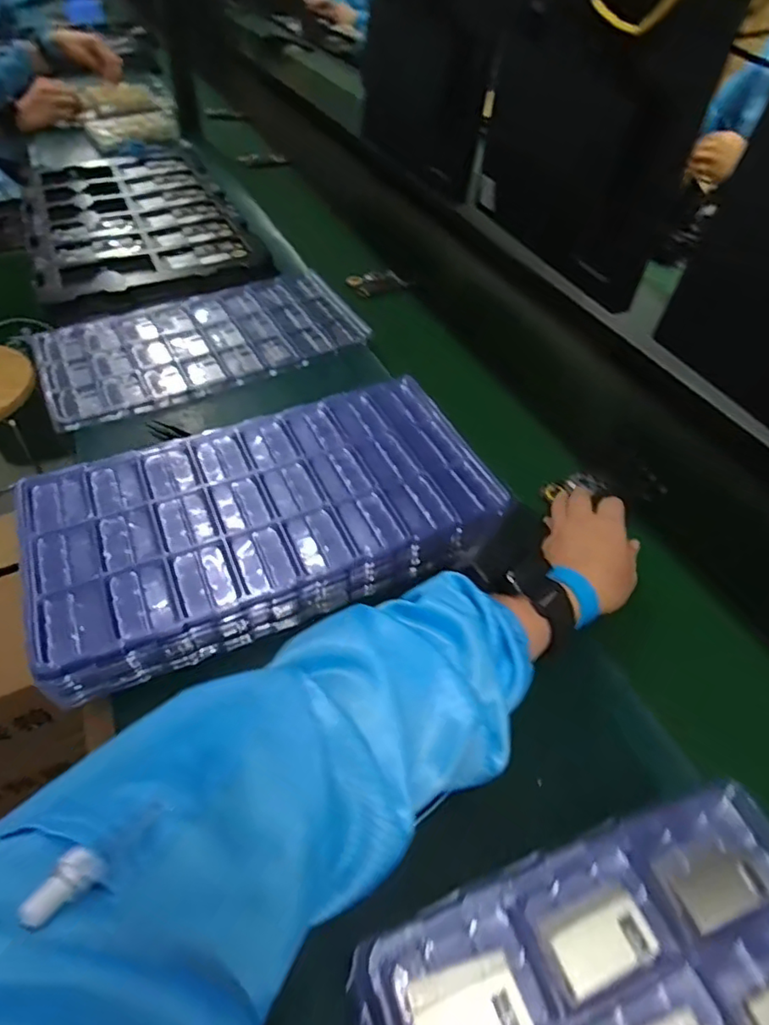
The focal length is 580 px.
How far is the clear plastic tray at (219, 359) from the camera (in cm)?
74.2
